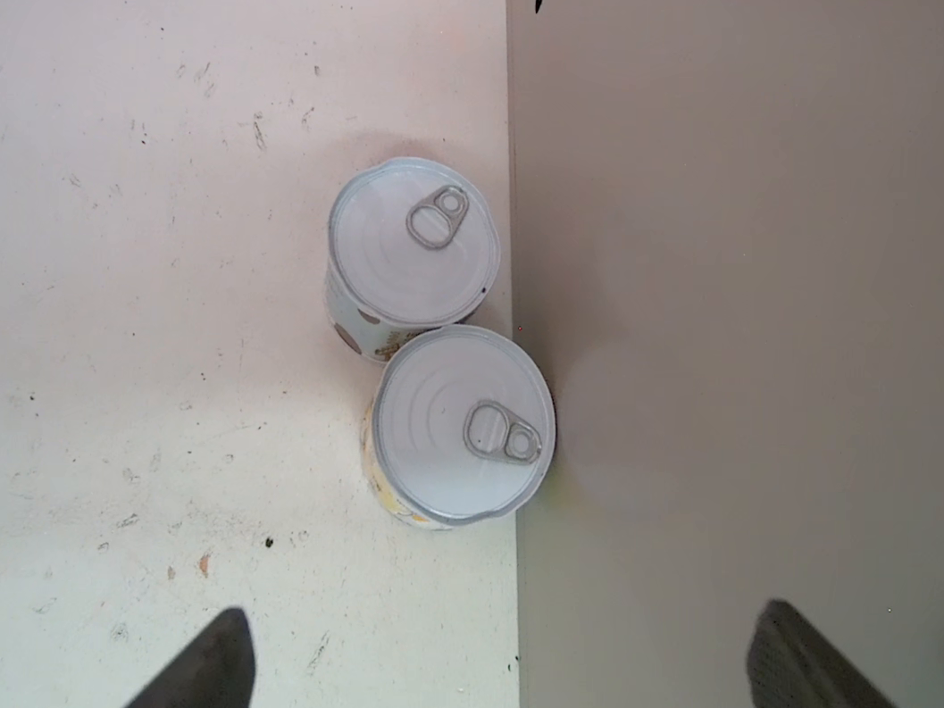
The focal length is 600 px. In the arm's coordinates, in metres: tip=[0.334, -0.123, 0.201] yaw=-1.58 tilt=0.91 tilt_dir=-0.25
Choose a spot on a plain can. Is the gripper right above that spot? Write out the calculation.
Plain can: pixel (413, 237)
Going straight down, the gripper lands at: (363, 606)
Gap right in the image ~ 0.004 m
Gap up in the image ~ 0.136 m
Image right, in the arm's axes = (cos(yaw), sin(yaw)) = (cos(-1.58), sin(-1.58)) = (-0.009, -1.000)
Image up, in the arm's axes = (-sin(yaw), cos(yaw)) = (1.000, -0.009)
Move = gap right * image right + gap up * image up = 0.004 * (-0.009, -1.000) + 0.136 * (1.000, -0.009) = (0.136, -0.005) m
New position = tip + move = (0.334, -0.123) + (0.136, -0.005) = (0.470, -0.128) m
Length of the move = sqrt(0.136**2 + (-0.005)**2) = 0.136 m
Lined up (within 0.02 m)? 0.136 >= 0.02, so no
